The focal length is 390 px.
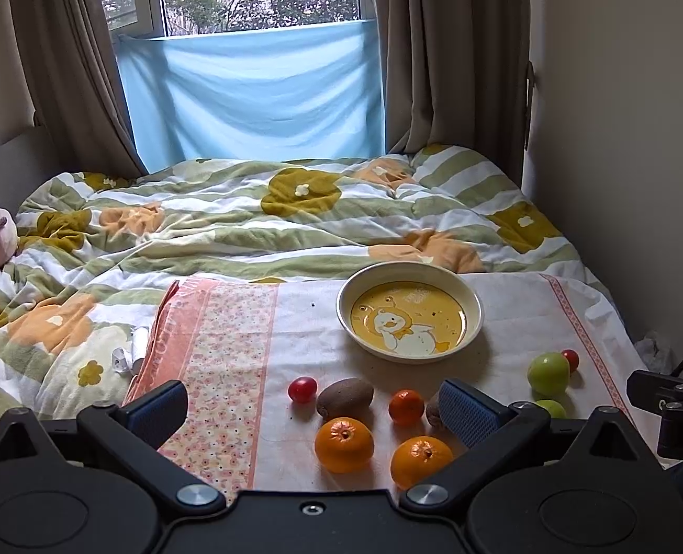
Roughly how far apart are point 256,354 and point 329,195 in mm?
747

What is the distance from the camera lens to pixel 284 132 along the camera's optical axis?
1649mm

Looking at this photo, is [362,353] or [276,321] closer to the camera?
[362,353]

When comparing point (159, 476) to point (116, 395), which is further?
point (116, 395)

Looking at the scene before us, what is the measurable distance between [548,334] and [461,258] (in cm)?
45.6

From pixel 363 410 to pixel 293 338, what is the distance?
0.511 feet

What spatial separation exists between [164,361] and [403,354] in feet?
1.036

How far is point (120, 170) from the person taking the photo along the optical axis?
152.5 cm

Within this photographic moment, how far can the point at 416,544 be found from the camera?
1.94 inches

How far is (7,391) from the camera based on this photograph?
0.587m

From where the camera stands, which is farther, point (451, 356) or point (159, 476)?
point (451, 356)

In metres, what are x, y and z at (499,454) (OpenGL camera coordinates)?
(0.035, -0.038, -0.074)

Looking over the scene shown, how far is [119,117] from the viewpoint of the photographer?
140.9cm

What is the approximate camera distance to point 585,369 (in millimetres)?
449

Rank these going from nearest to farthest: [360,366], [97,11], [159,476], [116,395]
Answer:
[159,476]
[360,366]
[116,395]
[97,11]

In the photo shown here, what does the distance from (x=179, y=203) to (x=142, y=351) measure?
2.181 feet

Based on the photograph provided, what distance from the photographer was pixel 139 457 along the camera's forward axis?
0.068 m

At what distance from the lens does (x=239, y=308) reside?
571 millimetres

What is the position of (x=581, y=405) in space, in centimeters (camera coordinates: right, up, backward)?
(30.4, -15.6, -40.3)

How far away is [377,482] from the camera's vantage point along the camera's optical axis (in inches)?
13.79

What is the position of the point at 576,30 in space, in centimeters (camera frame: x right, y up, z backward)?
(82.0, 84.8, -95.5)

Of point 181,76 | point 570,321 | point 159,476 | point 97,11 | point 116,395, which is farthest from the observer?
point 181,76

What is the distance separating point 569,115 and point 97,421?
151.7cm
